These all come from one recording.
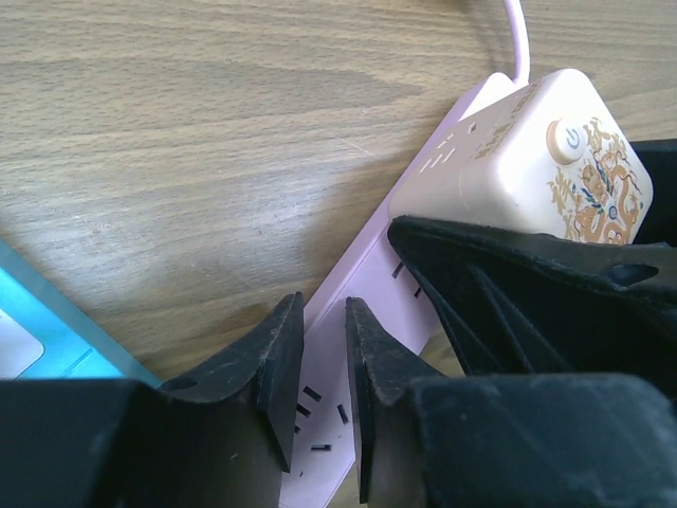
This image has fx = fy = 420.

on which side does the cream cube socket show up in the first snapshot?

right

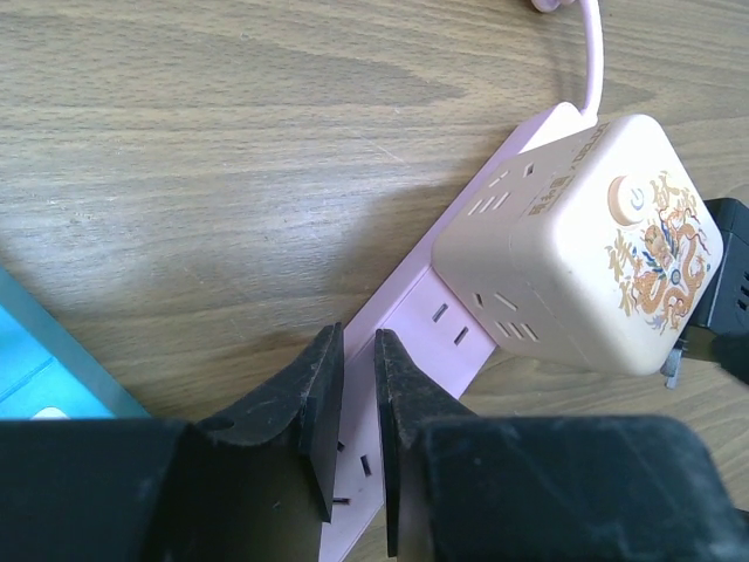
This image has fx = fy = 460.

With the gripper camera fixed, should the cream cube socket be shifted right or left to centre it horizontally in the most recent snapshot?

left

